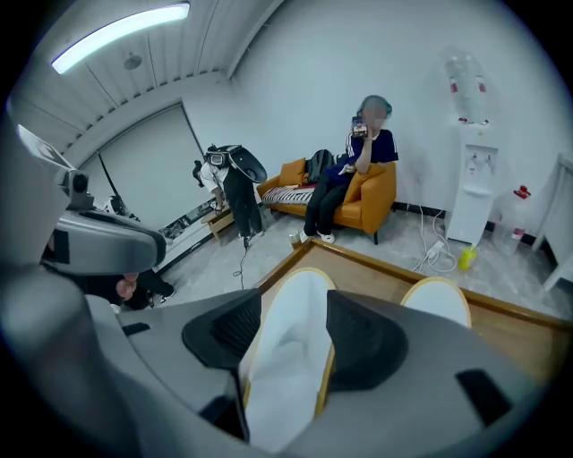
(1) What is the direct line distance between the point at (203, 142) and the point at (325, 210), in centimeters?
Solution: 237.1 cm
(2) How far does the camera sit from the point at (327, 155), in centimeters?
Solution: 145.4 cm
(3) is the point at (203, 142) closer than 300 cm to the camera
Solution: yes
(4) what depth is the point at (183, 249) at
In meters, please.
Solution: 2.051 m
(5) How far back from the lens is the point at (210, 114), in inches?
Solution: 69.1 in
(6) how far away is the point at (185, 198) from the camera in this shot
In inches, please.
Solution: 81.4 in
